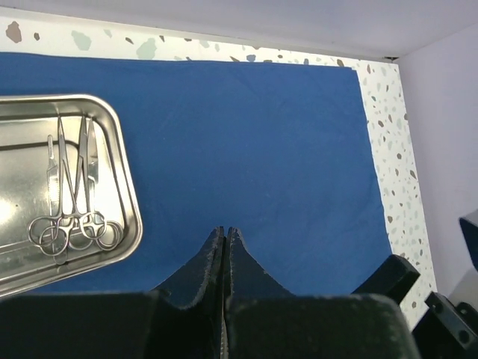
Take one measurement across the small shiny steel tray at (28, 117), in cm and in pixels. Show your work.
True size ≈ 16.6 cm
Edge pixels: (71, 95), (71, 275)
Size in pixels = 275 − 95 = 180 px
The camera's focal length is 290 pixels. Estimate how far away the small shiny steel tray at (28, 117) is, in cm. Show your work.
Depth = focal length × true size / size in pixels = 290 × 16.6 / 180 = 26.7 cm
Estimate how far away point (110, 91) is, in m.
0.322
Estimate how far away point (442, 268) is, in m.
0.701
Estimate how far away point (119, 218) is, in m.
0.314
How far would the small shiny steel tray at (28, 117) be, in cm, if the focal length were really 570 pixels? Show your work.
Depth = focal length × true size / size in pixels = 570 × 16.6 / 180 = 52.6 cm
